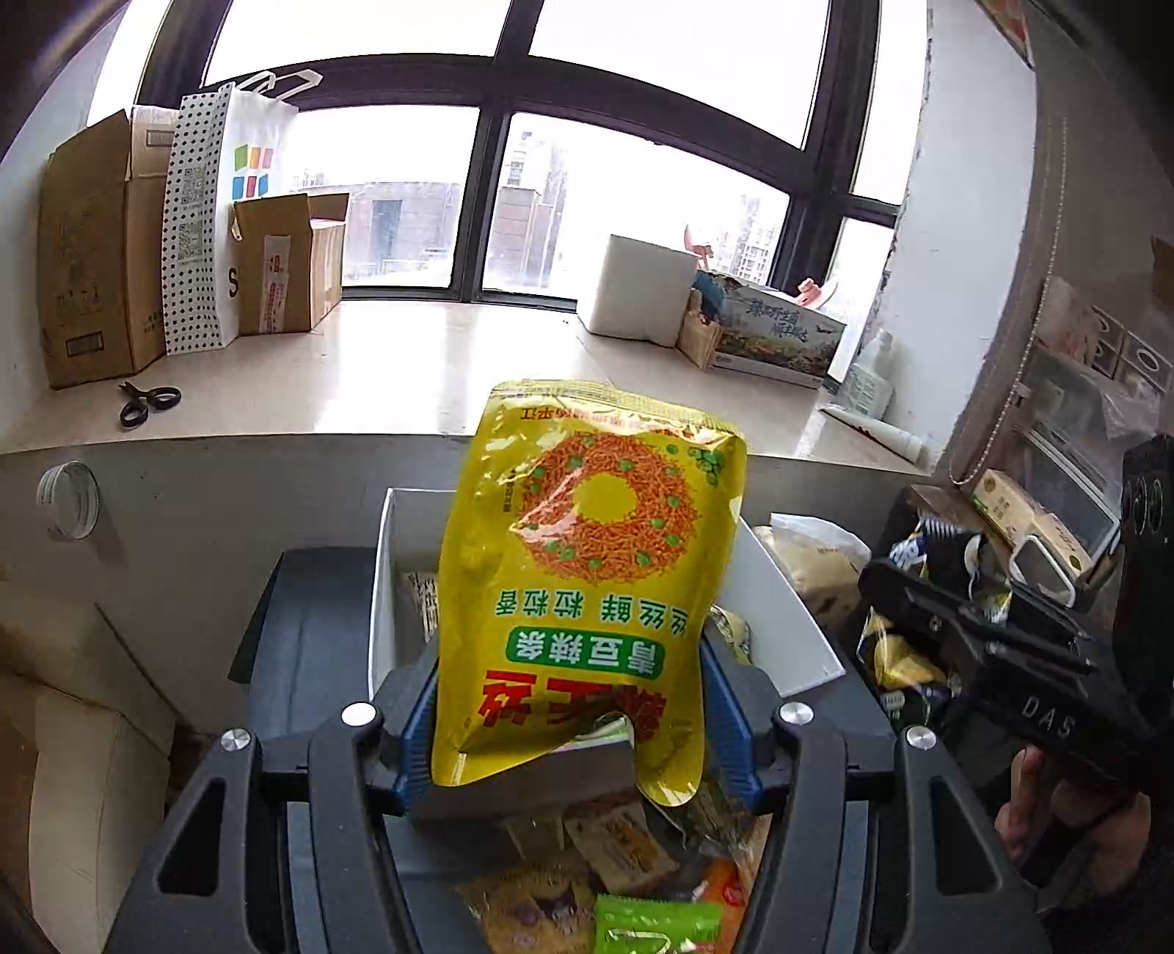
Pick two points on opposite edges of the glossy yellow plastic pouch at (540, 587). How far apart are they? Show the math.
Actual span: about 6.3 cm
Opposite edges: (439, 572), (706, 612)
Apparent span = sqrt((706 - 439)^2 + (612 - 572)^2) = 270 px
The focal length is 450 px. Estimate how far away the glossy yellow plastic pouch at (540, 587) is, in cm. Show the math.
Depth = focal length * actual span / apparent span = 450 * 6.3 / 270 = 10.5 cm
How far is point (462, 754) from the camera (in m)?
0.088
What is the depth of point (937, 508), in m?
0.532
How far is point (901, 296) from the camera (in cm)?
61.5
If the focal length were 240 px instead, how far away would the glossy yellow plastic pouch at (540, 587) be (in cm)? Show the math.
Depth = focal length * actual span / apparent span = 240 * 6.3 / 270 = 5.6 cm
